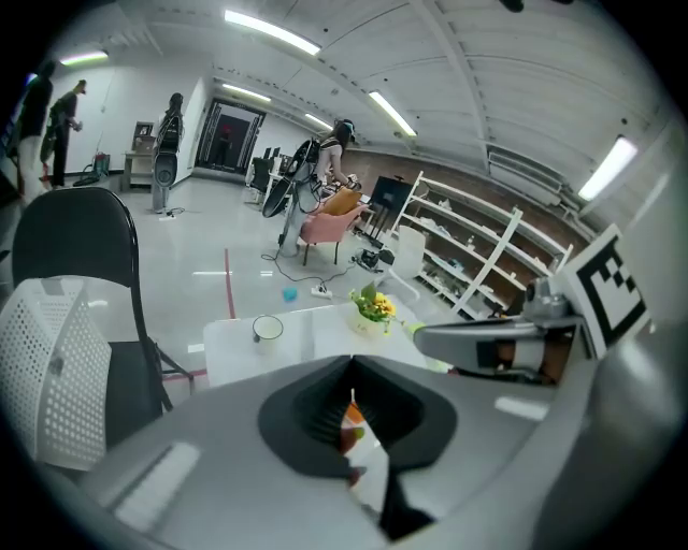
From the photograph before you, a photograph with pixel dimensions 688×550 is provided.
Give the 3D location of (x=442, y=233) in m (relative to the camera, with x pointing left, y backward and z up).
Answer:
(-1.677, -2.672, 0.752)

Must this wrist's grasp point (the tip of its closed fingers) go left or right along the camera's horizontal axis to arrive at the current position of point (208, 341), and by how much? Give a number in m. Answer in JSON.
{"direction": "left", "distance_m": 0.395}

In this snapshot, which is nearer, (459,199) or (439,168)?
(459,199)

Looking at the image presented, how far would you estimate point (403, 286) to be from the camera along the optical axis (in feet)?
3.384

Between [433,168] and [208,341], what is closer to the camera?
[208,341]

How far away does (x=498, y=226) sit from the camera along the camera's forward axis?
236.8cm

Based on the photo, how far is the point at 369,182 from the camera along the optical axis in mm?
4627

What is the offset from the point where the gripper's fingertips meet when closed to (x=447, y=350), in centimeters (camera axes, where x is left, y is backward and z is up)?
(-7.5, -0.9, -1.2)

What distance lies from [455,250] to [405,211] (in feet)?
5.035

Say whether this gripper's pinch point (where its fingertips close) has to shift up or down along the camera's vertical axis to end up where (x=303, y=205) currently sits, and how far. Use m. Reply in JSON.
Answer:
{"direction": "up", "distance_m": 0.753}

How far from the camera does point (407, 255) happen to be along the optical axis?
4.006ft

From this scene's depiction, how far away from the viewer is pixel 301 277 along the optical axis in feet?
5.126

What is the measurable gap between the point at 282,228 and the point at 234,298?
1.768 meters

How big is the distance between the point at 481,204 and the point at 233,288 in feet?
11.960

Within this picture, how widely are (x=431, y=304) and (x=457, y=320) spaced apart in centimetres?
143.7

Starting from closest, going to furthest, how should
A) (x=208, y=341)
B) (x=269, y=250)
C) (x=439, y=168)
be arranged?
(x=208, y=341) < (x=269, y=250) < (x=439, y=168)

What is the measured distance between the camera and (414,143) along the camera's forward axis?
10.875ft

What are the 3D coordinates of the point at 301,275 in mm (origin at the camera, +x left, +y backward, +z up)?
(488, -1591, -7)

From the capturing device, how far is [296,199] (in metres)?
1.482

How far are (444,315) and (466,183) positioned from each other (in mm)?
2850

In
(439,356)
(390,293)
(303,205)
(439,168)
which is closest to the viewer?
(439,356)

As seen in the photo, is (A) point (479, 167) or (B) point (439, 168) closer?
(A) point (479, 167)

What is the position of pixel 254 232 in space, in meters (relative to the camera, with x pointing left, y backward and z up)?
(1.294, -1.967, 0.573)

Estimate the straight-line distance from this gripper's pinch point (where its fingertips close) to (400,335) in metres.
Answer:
0.695

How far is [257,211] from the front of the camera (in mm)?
2760

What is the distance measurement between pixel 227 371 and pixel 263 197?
3.865 m

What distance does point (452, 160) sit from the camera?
9.581 feet
